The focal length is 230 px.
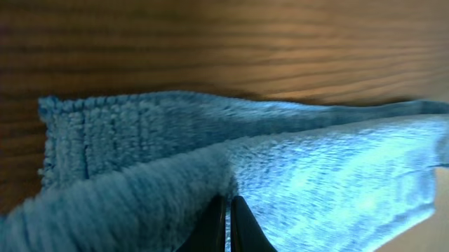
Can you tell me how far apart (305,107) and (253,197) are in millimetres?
56

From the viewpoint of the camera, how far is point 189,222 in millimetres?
85

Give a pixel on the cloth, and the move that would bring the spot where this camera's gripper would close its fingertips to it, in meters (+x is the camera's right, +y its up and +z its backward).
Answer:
(316,175), offset (0.051, 0.006, -0.032)

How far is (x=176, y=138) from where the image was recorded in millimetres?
89

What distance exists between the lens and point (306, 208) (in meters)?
0.132

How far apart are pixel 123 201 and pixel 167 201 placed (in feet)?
0.048

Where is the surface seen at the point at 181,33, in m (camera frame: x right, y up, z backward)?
(-0.017, 0.034, -0.084)

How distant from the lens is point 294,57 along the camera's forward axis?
11.5 centimetres

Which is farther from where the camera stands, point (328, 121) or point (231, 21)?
point (328, 121)

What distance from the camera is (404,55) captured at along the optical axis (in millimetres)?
172

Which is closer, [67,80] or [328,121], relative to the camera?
[67,80]

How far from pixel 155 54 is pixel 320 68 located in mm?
90

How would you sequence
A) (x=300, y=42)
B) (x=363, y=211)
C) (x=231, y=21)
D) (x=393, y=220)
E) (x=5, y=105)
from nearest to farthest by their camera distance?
(x=5, y=105) < (x=231, y=21) < (x=300, y=42) < (x=363, y=211) < (x=393, y=220)

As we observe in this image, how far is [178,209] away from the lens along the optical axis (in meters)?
0.083

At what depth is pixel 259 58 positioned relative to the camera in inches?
4.10

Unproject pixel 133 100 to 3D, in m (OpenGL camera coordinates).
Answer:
(-0.032, 0.009, -0.077)

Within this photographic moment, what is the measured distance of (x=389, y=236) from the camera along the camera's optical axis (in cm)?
19.2

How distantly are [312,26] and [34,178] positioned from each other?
0.433 feet
